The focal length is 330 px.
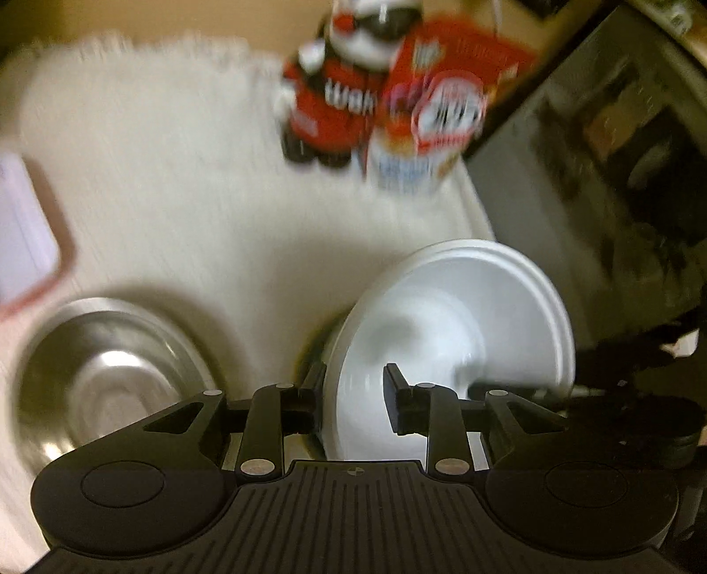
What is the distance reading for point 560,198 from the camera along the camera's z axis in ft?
1.121

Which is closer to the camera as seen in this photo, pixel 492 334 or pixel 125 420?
pixel 492 334

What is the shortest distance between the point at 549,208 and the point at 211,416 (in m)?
0.420

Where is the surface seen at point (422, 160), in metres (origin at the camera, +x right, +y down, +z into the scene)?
(0.078, -0.154, 0.356)

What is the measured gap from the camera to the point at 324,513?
0.049 metres

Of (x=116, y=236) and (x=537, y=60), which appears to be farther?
(x=537, y=60)

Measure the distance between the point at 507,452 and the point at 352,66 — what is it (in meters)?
0.318

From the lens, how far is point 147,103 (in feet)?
0.888

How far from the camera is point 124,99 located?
0.833ft

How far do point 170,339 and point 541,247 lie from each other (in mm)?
406

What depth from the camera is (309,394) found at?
4.17 inches

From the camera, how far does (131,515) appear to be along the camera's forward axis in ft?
0.128

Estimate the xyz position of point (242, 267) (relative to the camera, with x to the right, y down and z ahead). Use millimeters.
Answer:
(-108, -25, 306)

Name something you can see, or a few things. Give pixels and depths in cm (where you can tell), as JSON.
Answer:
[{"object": "steel bowl", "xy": [106, 380], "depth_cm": 20.7}, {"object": "white bowl", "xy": [446, 336], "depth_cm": 18.5}, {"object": "cloth", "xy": [177, 177], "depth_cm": 30.4}, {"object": "pale pink rectangular tray", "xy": [22, 230]}]

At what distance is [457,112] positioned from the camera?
1.129 ft

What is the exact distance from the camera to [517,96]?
14.25 inches

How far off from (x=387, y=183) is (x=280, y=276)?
0.175m

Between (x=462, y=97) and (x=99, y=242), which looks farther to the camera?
(x=462, y=97)
